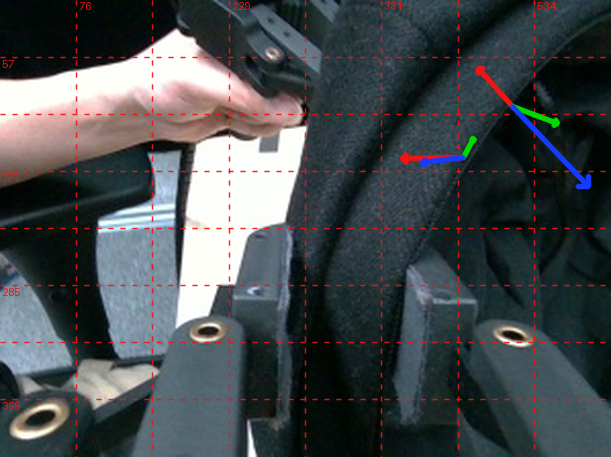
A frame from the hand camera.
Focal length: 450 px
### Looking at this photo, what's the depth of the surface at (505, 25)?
8.1 cm

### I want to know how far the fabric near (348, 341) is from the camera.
8.2 cm

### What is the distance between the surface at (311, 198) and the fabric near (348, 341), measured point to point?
2.8 cm

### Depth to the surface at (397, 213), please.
7.7 cm

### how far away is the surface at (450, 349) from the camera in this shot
7.0 cm

